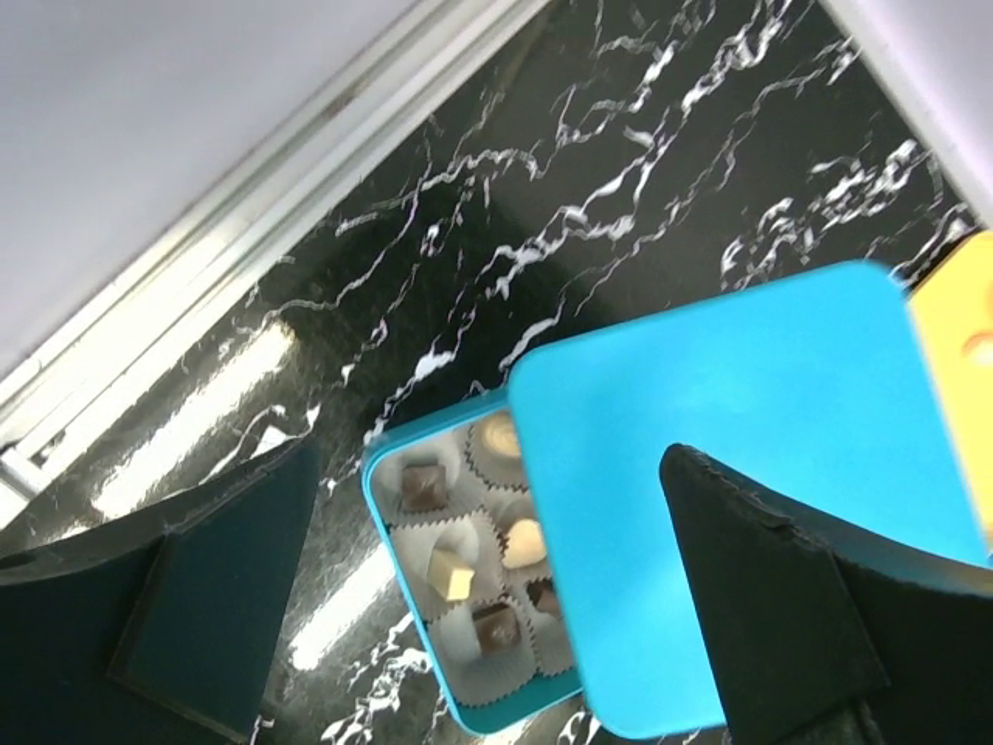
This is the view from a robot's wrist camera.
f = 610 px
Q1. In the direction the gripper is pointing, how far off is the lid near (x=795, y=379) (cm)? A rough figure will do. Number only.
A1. 9

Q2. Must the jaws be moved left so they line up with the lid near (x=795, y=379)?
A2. nope

